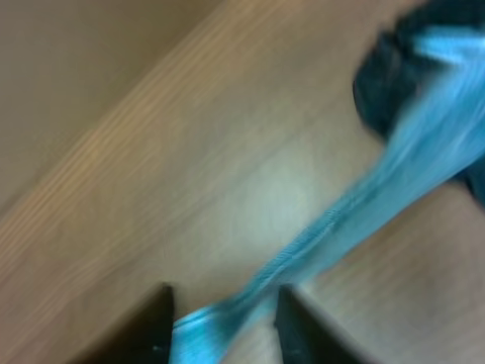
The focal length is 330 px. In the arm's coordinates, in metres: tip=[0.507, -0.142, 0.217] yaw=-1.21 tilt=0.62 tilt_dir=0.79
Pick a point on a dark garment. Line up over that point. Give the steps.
Dark garment: pixel (394, 71)
Going straight down, the gripper lands at: (293, 248)
Gap right in the picture ~ 0.091 m
Gap up in the picture ~ 0.155 m
Picture right, in the arm's axes = (cos(yaw), sin(yaw)) = (cos(-1.21), sin(-1.21)) = (0.353, -0.936)
Picture up, in the arm's axes = (-sin(yaw), cos(yaw)) = (0.936, 0.353)
Move = gap right * picture right + gap up * picture up = 0.091 * (0.353, -0.936) + 0.155 * (0.936, 0.353) = (0.177, -0.030) m
New position = tip + move = (0.507, -0.142) + (0.177, -0.030) = (0.684, -0.172) m
Distance to move = sqrt(0.177**2 + (-0.030)**2) = 0.180 m
Lined up before the move (within 0.02 m)? 0.180 >= 0.02, so no
